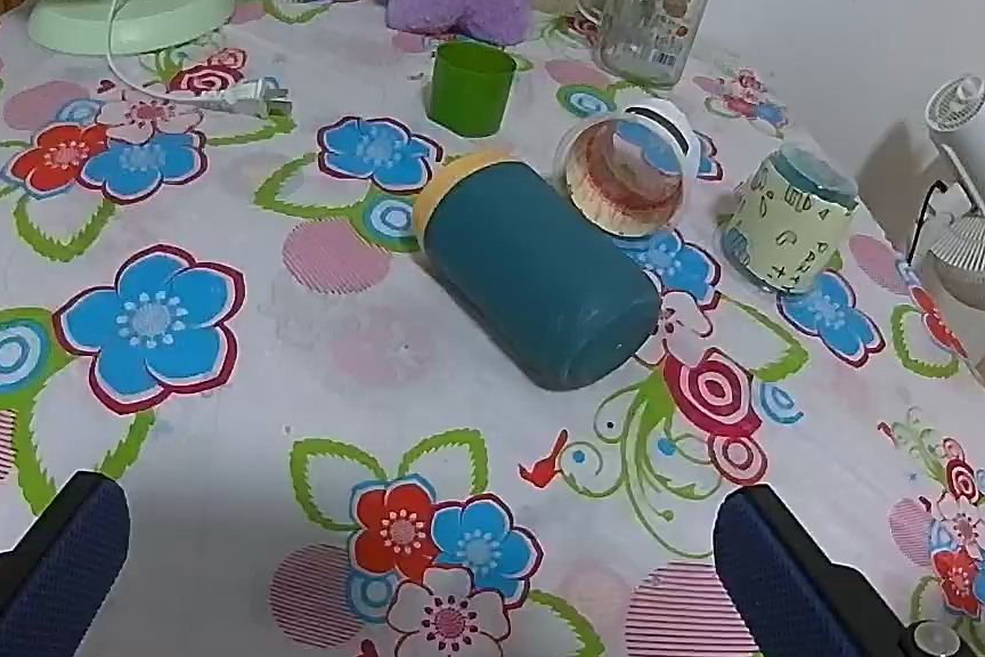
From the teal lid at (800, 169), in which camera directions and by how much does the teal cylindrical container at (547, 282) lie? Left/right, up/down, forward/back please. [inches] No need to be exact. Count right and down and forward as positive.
(-6, 2, -3)
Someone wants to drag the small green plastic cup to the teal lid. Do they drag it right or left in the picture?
right
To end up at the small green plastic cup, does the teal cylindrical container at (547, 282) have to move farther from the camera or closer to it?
farther
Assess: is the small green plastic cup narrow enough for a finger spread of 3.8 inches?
Yep
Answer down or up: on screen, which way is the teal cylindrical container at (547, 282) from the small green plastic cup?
down
